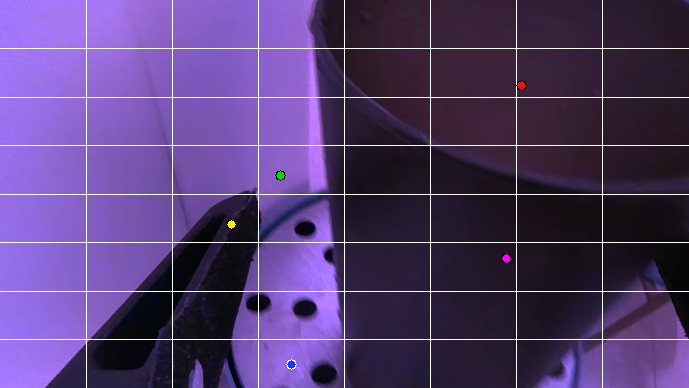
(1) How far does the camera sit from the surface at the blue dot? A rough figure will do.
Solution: roughly 17 centimetres
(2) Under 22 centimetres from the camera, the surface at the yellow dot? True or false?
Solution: true
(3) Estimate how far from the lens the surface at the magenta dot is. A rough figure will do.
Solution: roughly 8 centimetres
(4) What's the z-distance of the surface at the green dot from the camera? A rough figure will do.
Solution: roughly 19 centimetres
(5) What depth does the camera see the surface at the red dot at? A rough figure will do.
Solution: roughly 13 centimetres
